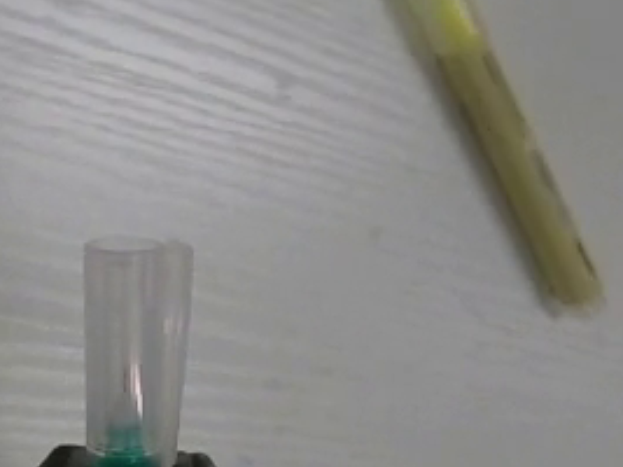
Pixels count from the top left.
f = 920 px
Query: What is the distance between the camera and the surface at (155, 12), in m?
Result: The surface at (155, 12) appears at a camera distance of 0.194 m.
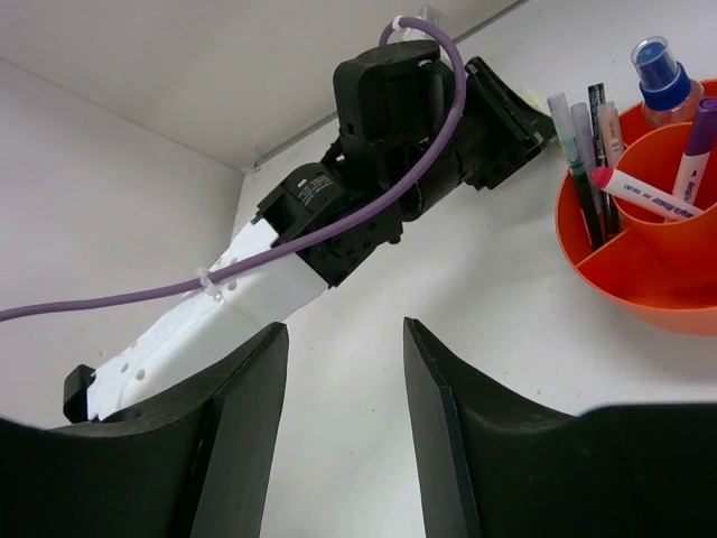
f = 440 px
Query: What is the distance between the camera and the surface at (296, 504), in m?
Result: The surface at (296, 504) appears at a camera distance of 0.549 m.
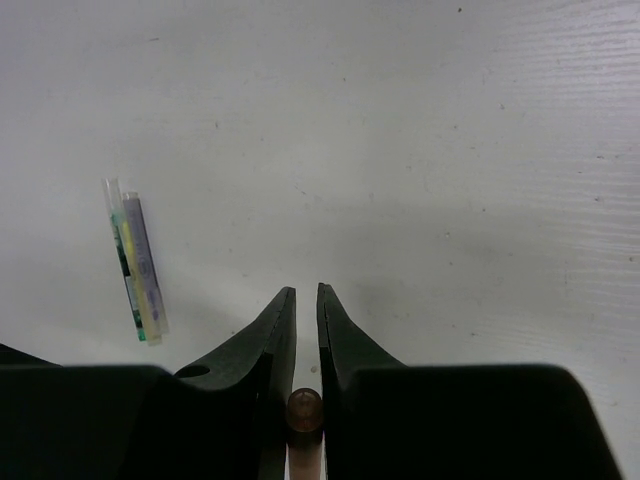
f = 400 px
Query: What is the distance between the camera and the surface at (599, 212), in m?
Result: The surface at (599, 212) appears at a camera distance of 0.164 m.
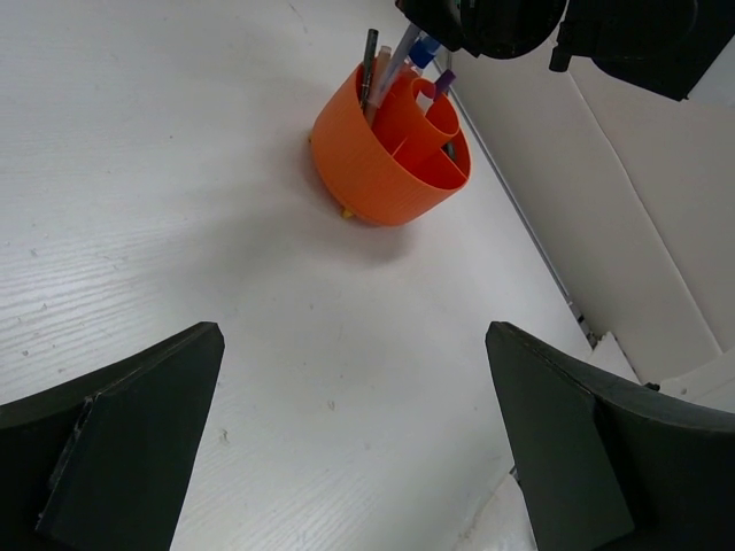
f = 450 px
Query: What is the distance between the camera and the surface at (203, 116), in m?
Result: The surface at (203, 116) appears at a camera distance of 0.389 m.
